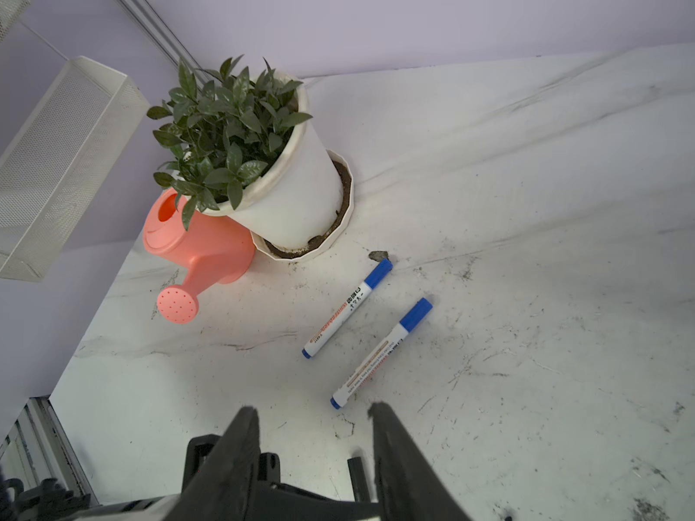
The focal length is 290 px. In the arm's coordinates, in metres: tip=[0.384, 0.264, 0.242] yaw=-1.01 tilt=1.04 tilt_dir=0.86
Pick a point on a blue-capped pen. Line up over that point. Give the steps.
Blue-capped pen: at (343, 311)
Going straight down, the gripper lands at: (422, 426)
Offset right in the image ≈ -0.062 m
Offset up in the image ≈ 0.104 m
Image right, in the arm's axes = (cos(yaw), sin(yaw)) = (cos(-1.01), sin(-1.01)) = (0.532, -0.847)
Image up, in the arm's axes = (-sin(yaw), cos(yaw)) = (0.847, 0.532)
Move = offset right × image right + offset up × image up = -0.062 × (0.532, -0.847) + 0.104 × (0.847, 0.532) = (0.055, 0.108) m
Goal = tip + move = (0.384, 0.264) + (0.055, 0.108) = (0.439, 0.372) m
Distance to move = √(0.055² + 0.108²) = 0.121 m
Lined up already (within 0.02 m)? 0.121 ≥ 0.02, so no
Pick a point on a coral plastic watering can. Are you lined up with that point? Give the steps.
Coral plastic watering can: at (201, 253)
Going straight down, the gripper lands at: (422, 426)
Offset right in the image ≈ -0.221 m
Offset up in the image ≈ 0.177 m
Image right, in the arm's axes = (cos(yaw), sin(yaw)) = (cos(-1.01), sin(-1.01)) = (0.532, -0.847)
Image up, in the arm's axes = (-sin(yaw), cos(yaw)) = (0.847, 0.532)
Move = offset right × image right + offset up × image up = -0.221 × (0.532, -0.847) + 0.177 × (0.847, 0.532) = (0.032, 0.281) m
Goal = tip + move = (0.384, 0.264) + (0.032, 0.281) = (0.416, 0.545) m
Distance to move = √(0.032² + 0.281²) = 0.283 m
Lined up (within 0.02 m)? 0.283 ≥ 0.02, so no
